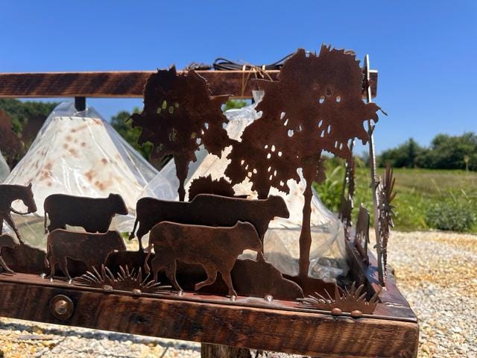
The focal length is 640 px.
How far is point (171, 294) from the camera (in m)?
1.070
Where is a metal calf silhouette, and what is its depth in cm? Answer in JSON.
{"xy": [208, 212], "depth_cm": 107.9}
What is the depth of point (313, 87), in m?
1.050
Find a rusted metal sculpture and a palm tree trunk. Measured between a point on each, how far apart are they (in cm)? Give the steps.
Rusted metal sculpture: pixel (302, 127), depth: about 106.2 cm
Palm tree trunk: pixel (305, 222), depth: about 108.6 cm
Gap across the image: about 16.1 cm
Depth gap = 108.6 - 106.2 = 2.4 cm
Total distance = sqrt(gap across the image^2 + depth gap^2) = sqrt(16.1^2 + 2.4^2) = 16.3 cm
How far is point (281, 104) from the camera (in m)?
1.063
